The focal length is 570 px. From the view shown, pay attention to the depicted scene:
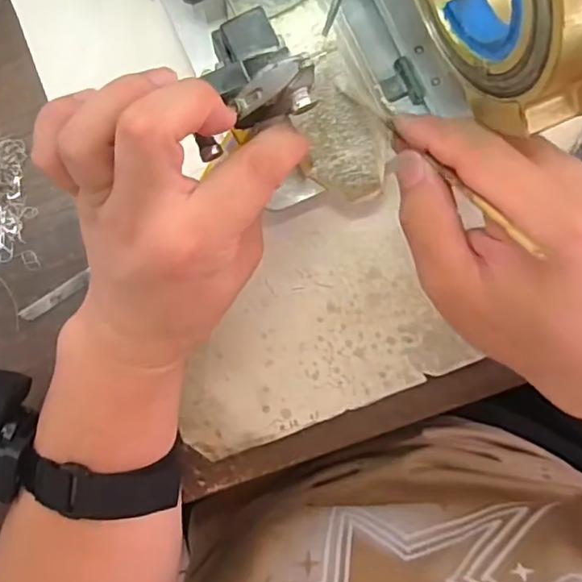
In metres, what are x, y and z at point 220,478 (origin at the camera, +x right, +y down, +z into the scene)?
(-0.046, 0.113, 0.365)

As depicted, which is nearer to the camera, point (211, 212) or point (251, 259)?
point (211, 212)

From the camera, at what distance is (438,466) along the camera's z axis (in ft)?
1.35

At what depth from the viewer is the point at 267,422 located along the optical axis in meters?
0.36

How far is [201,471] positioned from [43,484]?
107 millimetres

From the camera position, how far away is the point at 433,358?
1.216 feet

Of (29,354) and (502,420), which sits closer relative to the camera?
(29,354)

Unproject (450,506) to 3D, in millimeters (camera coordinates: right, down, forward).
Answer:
(91, 126, 385)

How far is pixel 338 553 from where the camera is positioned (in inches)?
14.02

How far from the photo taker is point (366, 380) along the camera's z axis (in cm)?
36.6

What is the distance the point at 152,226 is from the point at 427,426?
0.29 metres

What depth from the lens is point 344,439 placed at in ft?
1.22

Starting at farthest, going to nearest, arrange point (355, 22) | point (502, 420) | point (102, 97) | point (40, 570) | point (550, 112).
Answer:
point (502, 420) → point (355, 22) → point (40, 570) → point (550, 112) → point (102, 97)

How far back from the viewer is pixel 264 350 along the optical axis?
36.5 cm

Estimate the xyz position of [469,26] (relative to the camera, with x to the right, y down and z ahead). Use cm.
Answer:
(7.2, -10.9, 23.5)

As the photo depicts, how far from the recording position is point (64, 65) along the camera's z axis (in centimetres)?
34.4

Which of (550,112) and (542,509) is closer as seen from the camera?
(550,112)

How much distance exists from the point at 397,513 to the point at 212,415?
12.5cm

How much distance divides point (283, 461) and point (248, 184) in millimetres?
209

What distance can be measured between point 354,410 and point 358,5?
0.24 metres

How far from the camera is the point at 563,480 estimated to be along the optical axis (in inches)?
16.66

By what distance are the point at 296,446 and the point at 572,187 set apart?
0.21 m

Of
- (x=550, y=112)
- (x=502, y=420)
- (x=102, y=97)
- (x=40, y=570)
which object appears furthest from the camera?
(x=502, y=420)
